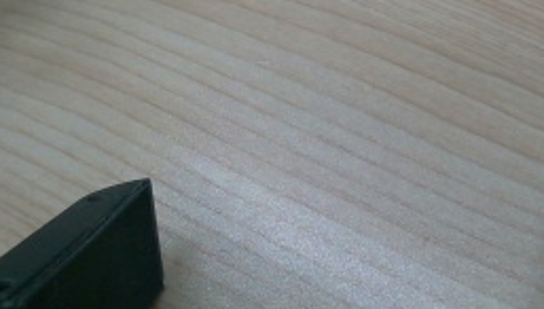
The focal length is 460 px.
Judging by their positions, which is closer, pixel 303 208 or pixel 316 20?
pixel 303 208

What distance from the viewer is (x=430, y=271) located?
9.7cm

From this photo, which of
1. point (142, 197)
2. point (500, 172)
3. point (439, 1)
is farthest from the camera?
point (439, 1)

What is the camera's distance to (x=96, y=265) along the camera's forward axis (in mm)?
69

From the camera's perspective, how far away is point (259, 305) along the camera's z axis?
3.94 inches

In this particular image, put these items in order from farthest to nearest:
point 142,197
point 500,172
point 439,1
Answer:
point 439,1, point 500,172, point 142,197

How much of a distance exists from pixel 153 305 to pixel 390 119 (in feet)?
0.23

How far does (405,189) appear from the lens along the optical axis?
10.7 cm

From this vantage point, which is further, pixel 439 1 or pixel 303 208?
pixel 439 1

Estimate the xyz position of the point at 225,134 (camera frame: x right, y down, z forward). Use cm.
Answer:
(-1.1, -0.5, 12.0)

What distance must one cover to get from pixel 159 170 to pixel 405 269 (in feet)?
0.21

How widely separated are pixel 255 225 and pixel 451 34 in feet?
0.25

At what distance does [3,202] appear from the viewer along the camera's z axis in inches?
4.74

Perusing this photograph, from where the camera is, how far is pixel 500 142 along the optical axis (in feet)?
0.35

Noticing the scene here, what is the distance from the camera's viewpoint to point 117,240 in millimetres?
74

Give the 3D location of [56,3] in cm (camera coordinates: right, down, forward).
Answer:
(-6.3, -4.5, 14.9)

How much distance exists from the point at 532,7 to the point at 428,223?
75mm

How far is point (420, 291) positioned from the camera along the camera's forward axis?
0.315ft

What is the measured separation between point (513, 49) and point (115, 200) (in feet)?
0.35

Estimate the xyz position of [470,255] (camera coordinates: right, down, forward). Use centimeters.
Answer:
(4.5, 2.3, 9.7)

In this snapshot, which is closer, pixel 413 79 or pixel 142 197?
pixel 142 197

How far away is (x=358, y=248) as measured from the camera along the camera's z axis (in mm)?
102
